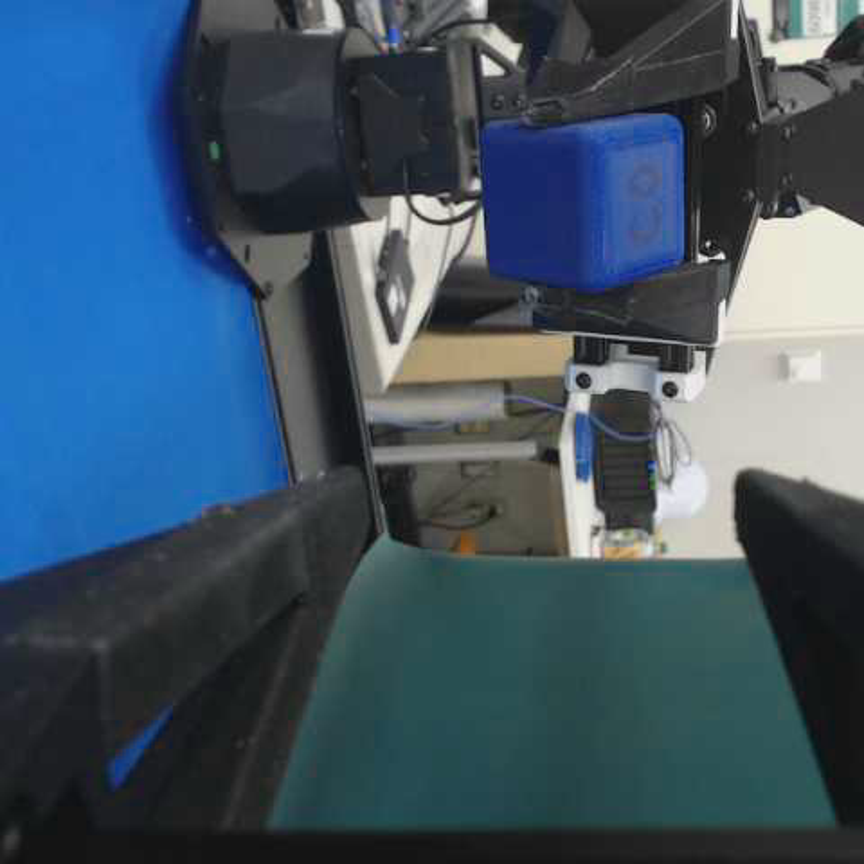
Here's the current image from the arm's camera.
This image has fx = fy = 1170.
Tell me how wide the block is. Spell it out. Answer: Five centimetres.
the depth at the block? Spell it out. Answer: Twenty-eight centimetres.
